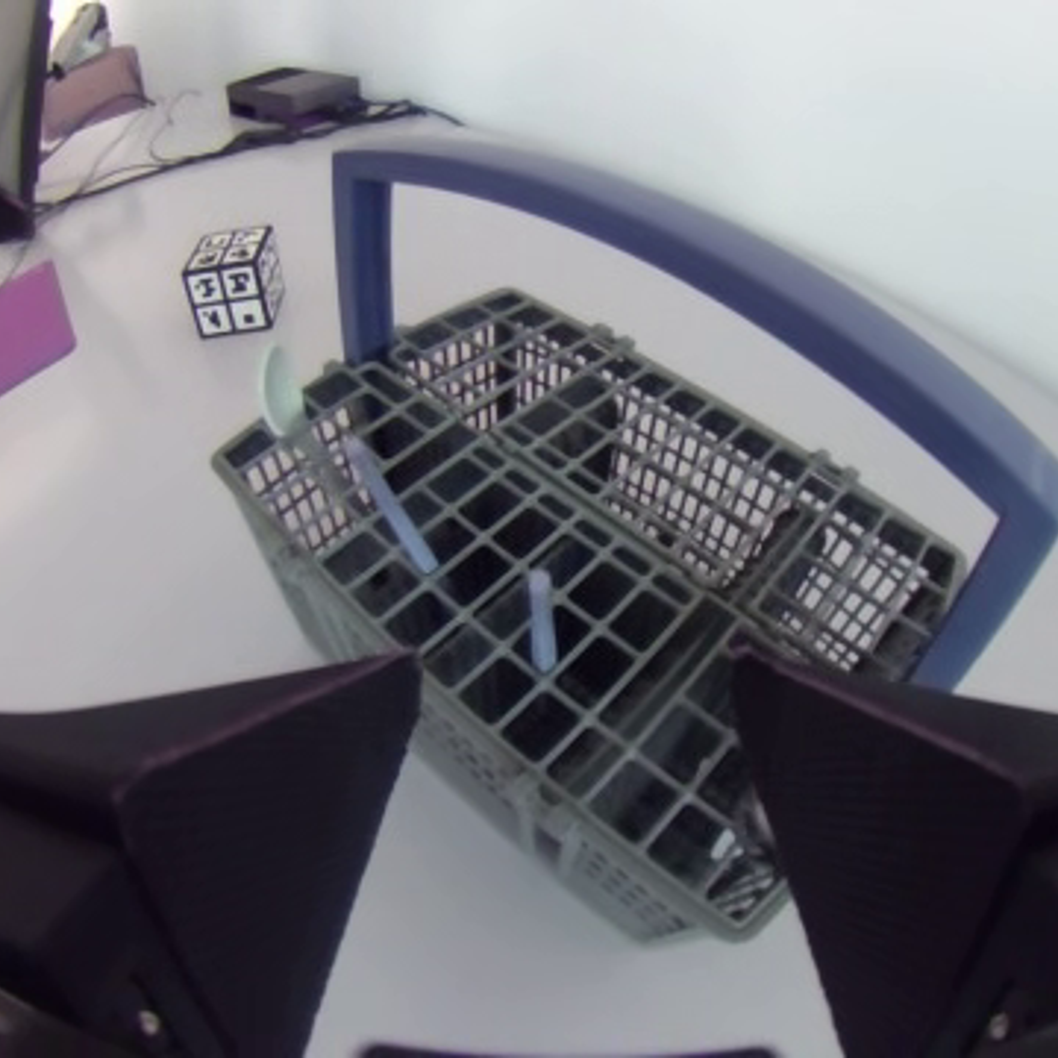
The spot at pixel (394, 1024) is 0.0 centimetres above the table.
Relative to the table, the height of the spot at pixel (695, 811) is 11.9 centimetres.
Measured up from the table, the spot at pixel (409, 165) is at 20.9 centimetres.
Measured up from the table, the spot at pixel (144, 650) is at 0.0 centimetres.
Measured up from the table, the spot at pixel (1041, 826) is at 22.6 centimetres.
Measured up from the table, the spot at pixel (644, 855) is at 12.0 centimetres.
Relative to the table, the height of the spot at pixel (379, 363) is 12.4 centimetres.
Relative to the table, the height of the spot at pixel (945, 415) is 21.1 centimetres.
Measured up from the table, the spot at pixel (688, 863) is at 11.9 centimetres.
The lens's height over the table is 27.3 centimetres.
